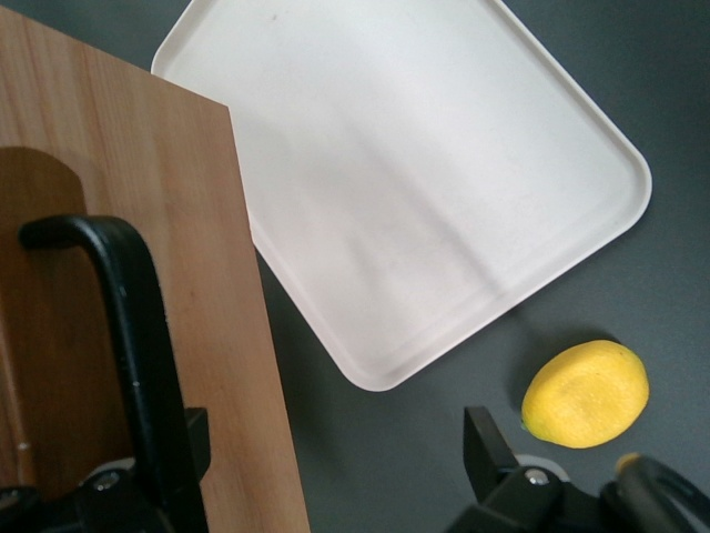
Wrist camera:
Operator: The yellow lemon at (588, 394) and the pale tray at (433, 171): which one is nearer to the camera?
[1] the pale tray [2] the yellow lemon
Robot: 2
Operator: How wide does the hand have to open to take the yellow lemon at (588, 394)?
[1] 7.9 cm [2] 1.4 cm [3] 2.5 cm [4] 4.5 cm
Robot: 1
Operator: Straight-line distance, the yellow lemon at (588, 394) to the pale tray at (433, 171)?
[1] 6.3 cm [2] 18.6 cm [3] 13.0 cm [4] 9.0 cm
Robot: 2
